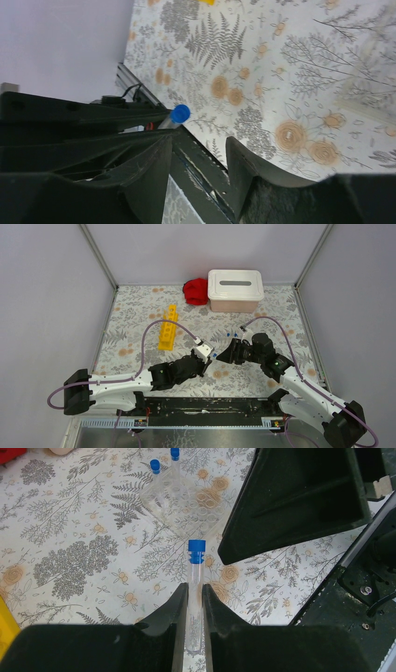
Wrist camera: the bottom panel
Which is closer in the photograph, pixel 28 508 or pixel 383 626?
pixel 383 626

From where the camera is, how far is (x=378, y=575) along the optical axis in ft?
1.034

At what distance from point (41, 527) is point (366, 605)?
53.4cm

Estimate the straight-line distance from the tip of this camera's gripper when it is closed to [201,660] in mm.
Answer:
173

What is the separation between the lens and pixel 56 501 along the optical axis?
34.6 cm

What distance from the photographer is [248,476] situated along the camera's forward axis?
0.119m

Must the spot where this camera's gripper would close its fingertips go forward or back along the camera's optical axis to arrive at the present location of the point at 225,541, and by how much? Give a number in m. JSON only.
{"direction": "back", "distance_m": 0.018}

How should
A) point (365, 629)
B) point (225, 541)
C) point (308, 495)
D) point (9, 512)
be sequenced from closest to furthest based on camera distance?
point (308, 495), point (225, 541), point (365, 629), point (9, 512)

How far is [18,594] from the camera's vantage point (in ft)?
0.968

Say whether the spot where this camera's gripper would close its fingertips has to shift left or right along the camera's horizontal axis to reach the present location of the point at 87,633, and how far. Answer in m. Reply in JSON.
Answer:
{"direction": "left", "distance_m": 0.016}

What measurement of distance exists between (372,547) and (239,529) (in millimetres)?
329

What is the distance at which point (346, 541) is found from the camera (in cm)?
34.3

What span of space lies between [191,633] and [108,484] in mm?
332

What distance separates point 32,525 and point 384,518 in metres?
0.610

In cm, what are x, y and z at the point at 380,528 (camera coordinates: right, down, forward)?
(31.6, -5.9, 34.6)

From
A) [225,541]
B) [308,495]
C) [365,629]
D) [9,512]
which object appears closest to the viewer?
[308,495]

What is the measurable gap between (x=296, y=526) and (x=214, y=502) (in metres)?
0.257

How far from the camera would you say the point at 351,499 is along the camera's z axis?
0.097 m

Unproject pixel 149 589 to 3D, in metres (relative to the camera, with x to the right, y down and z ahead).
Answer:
(-0.076, 0.042, 0.305)

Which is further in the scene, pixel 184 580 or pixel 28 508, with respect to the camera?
pixel 28 508

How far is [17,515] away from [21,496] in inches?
1.51

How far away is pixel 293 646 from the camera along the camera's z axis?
3.1 cm

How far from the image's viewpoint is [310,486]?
10.7 centimetres

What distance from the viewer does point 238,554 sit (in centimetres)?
13.1

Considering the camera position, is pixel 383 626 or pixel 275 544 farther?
pixel 383 626

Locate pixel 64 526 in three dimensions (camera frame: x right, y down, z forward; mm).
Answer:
(-224, -59, 332)

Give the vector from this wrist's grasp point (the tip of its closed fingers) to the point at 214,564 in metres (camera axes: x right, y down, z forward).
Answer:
(0.027, -0.015, 0.172)
